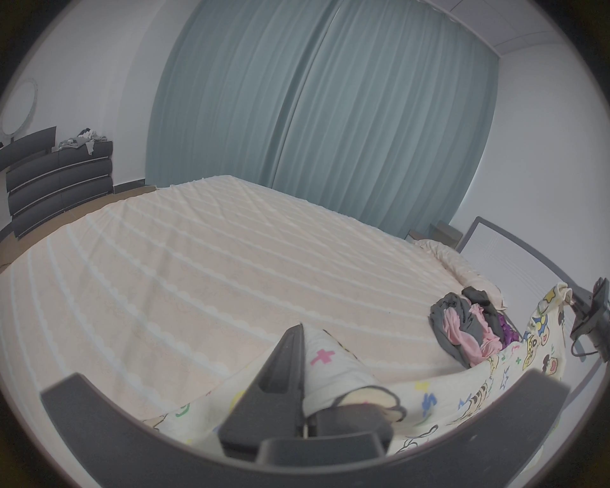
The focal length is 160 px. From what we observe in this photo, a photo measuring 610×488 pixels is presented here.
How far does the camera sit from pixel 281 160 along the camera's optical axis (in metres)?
1.230

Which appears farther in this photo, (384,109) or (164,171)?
(164,171)

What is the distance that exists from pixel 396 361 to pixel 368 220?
125.8 cm

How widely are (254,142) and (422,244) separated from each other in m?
1.544

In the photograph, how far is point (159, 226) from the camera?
1.178 ft

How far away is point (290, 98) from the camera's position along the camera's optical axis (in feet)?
3.308

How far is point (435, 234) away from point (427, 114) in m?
1.084

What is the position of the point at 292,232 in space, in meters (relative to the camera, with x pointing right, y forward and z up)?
(-0.044, 0.589, 0.041)

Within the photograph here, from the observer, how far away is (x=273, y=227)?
573 millimetres

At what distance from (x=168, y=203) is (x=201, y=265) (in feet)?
1.213

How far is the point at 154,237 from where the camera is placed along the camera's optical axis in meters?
0.320

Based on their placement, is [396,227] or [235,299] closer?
[235,299]

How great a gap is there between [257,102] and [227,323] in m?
1.502

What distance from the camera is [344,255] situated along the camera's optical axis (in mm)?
564

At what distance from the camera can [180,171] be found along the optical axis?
133.6 centimetres

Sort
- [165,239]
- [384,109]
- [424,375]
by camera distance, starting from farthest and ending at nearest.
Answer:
[384,109] → [165,239] → [424,375]

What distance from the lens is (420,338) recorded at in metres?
0.315

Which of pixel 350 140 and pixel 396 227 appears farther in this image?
pixel 396 227

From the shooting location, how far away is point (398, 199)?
49.68 inches

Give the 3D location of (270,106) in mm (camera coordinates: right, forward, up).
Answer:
(-263, 1042, 1068)

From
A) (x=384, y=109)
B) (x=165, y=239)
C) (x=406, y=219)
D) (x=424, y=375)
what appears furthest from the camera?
(x=406, y=219)

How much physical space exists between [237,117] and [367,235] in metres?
1.355

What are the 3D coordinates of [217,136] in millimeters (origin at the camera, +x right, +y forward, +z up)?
(-750, 1174, 930)
